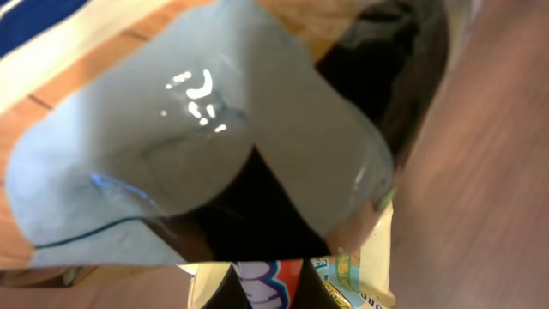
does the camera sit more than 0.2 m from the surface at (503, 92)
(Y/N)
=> Y
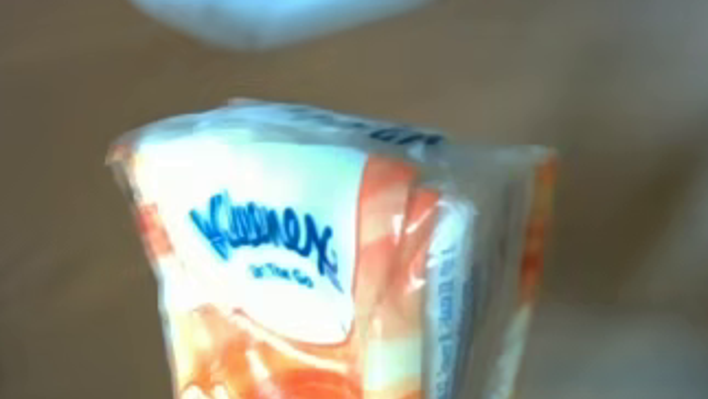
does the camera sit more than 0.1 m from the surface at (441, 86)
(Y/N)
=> Y
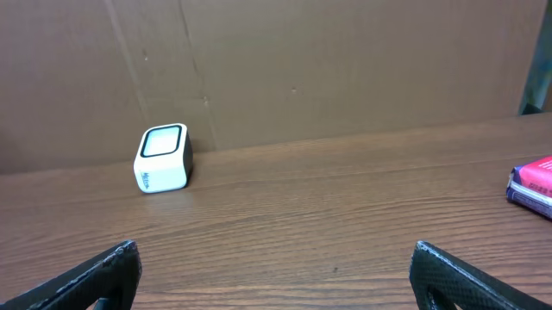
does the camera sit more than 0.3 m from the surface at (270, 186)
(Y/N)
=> Y
